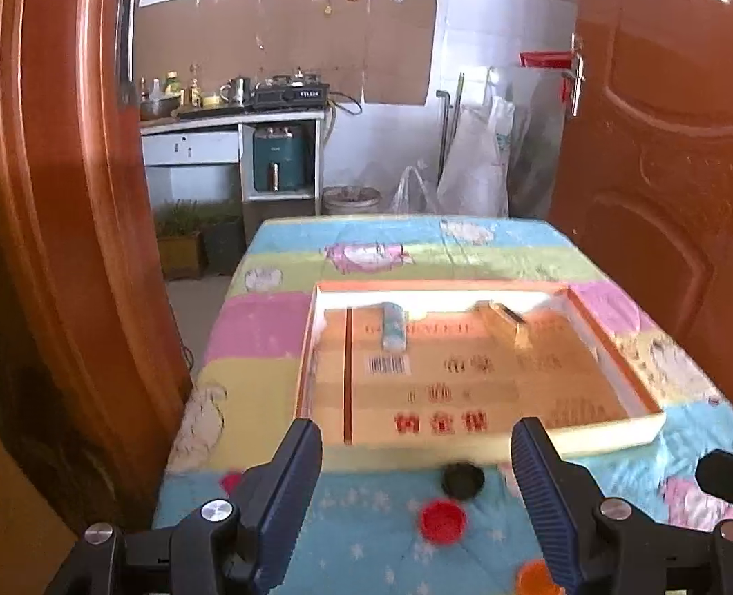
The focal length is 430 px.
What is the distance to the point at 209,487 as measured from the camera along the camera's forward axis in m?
0.268

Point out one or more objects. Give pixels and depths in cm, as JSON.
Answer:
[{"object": "teal tube", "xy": [394, 323], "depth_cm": 42.6}, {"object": "red cap", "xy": [443, 522], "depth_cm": 24.4}, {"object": "small gold box", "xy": [503, 318], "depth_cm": 43.1}, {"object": "black cap", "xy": [463, 480], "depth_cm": 26.8}, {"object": "shallow cardboard tray", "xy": [617, 433], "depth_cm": 27.8}]

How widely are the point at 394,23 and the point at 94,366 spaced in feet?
7.100

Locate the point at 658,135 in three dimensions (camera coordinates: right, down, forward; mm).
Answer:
(593, -351, 684)

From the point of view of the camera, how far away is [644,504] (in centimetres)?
23.7

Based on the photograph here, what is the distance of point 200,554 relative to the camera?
6.3 cm

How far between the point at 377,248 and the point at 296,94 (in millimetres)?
1201

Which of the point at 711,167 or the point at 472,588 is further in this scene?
the point at 711,167

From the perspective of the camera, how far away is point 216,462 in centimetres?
28.7

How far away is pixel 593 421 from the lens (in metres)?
0.318

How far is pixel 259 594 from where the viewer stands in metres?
0.062

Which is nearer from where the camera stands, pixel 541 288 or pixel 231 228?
pixel 541 288

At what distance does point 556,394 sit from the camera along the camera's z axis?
1.142 feet

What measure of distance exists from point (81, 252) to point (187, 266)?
5.952ft

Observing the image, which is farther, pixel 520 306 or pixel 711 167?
pixel 711 167

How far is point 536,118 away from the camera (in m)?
1.587

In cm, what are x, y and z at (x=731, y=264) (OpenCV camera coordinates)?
(61.8, -6.8, 52.7)

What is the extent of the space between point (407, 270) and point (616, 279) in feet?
2.047
